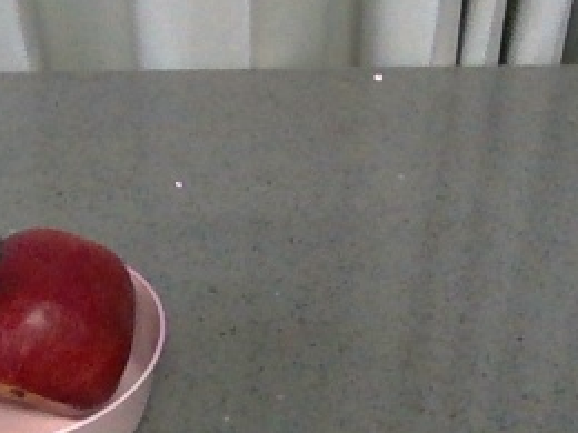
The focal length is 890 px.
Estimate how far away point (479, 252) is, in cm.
51.4
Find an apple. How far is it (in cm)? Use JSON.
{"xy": [41, 331], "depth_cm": 36.1}
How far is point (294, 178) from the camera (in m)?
0.590
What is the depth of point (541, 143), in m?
0.628
